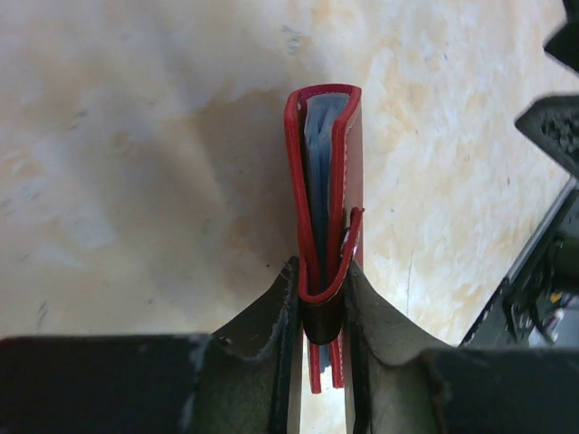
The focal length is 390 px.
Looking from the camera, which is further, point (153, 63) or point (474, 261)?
point (474, 261)

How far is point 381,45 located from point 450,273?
0.174 m

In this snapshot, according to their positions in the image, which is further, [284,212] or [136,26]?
[284,212]

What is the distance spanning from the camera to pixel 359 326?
3.22 inches

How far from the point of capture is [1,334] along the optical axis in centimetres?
12.5

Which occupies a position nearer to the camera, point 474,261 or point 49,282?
point 49,282

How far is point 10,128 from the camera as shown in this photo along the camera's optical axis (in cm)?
11.8

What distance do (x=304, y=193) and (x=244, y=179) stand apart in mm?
61

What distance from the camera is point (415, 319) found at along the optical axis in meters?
0.265

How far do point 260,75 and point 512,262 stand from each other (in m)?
0.314

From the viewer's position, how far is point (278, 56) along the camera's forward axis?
16.7 centimetres

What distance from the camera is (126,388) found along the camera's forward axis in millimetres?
32

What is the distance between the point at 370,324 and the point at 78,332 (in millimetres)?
105

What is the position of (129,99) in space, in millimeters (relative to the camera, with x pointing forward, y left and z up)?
(135, 53, 39)

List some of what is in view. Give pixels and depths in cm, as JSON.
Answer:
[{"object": "card holder", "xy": [332, 181], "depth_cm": 11.0}]

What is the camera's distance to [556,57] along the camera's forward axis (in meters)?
0.126

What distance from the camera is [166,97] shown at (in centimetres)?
14.3

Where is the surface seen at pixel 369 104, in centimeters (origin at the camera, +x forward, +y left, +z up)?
(20.5, -4.3, 6.0)
